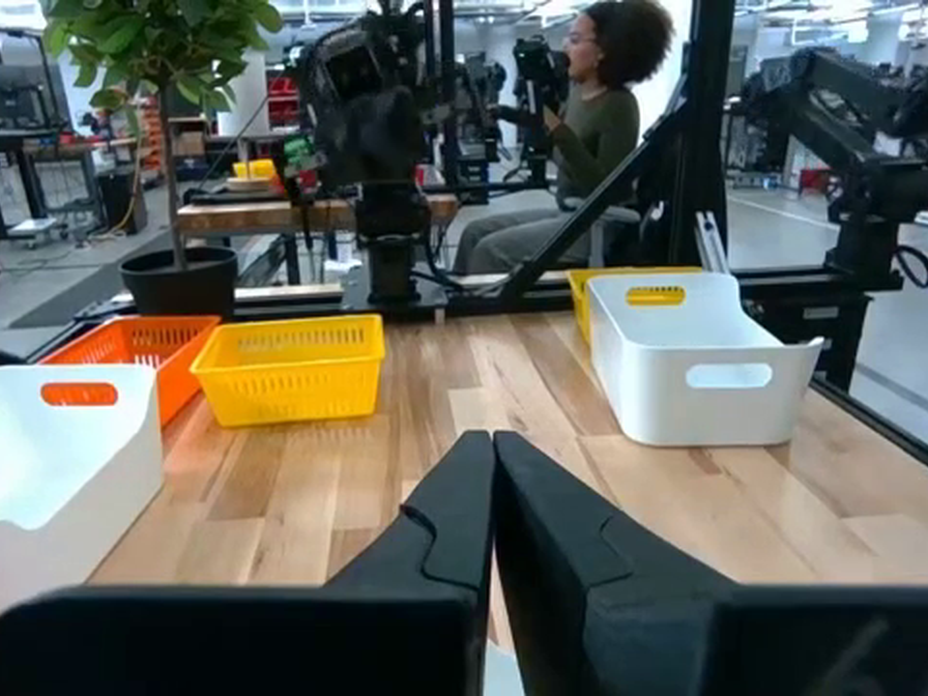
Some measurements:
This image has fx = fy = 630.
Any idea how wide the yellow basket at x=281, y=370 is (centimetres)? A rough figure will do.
15
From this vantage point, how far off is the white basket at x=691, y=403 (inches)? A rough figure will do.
18
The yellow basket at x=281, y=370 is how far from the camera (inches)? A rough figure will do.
20
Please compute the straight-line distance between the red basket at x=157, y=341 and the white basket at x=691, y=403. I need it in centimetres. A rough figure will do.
51
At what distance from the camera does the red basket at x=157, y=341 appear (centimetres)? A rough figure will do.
64
